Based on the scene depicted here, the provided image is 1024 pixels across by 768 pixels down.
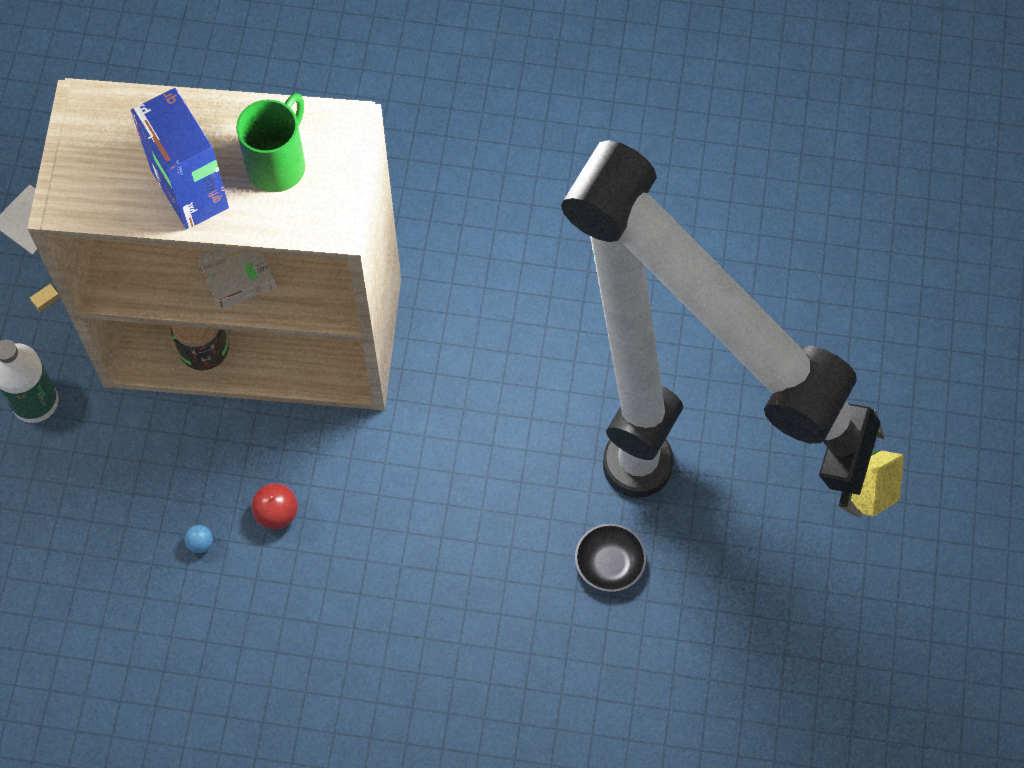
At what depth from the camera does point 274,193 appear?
2.51 meters

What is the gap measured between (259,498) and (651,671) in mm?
603

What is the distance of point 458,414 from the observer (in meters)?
2.93

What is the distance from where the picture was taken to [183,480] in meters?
2.89

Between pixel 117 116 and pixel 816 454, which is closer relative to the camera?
pixel 117 116

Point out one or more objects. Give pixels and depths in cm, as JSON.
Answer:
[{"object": "sponge", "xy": [880, 483], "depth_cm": 248.5}, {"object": "ball", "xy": [198, 539], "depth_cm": 281.8}]

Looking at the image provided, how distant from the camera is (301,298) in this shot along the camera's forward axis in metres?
2.72

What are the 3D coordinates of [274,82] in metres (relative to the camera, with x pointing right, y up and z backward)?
(-0.376, 0.478, -3.158)

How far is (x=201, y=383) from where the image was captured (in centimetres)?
293.6

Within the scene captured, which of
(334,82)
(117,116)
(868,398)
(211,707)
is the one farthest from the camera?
(334,82)

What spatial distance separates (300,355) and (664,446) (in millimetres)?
555

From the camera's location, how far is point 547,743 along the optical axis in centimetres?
274.1

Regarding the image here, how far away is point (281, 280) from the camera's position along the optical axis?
2.73m

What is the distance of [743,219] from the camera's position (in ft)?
10.04

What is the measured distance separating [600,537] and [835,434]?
2.011ft

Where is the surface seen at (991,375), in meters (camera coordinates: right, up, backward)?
(0.712, 0.013, -2.958)

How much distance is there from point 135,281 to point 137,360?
0.25 m
